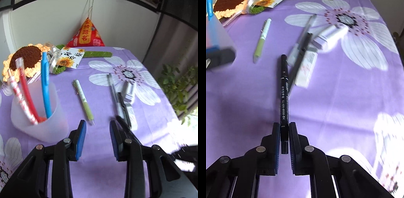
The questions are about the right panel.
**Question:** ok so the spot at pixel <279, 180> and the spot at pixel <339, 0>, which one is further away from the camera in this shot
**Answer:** The spot at pixel <339, 0>

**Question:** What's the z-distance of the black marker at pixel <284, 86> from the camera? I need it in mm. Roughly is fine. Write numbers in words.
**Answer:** One hundred forty-five millimetres

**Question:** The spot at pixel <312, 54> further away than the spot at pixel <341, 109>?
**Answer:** Yes

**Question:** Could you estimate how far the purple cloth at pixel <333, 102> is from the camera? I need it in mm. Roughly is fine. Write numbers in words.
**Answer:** One hundred forty-eight millimetres

